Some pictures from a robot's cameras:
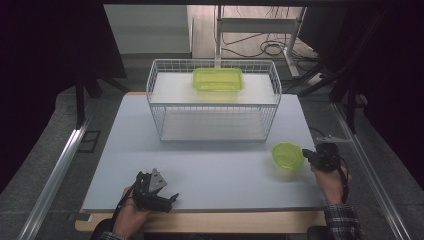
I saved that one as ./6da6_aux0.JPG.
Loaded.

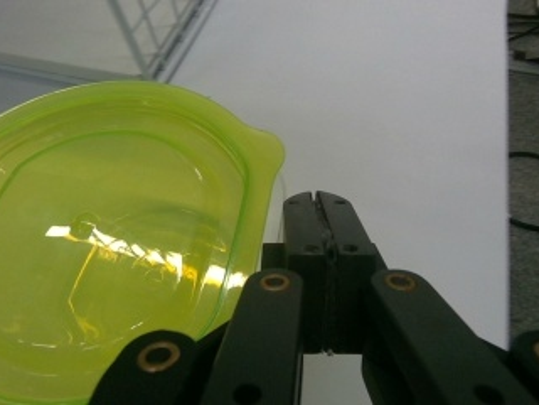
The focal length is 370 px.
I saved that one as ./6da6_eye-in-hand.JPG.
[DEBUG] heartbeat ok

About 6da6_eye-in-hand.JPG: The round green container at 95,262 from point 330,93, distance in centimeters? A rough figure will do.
14
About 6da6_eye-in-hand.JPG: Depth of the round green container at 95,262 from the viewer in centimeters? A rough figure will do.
16
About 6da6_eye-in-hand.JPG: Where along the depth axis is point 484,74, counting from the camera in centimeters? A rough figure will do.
20
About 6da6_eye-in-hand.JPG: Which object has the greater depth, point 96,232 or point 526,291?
point 526,291
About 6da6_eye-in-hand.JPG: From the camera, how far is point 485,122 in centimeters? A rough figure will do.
18
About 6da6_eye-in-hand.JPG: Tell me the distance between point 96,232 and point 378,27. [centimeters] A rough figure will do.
20
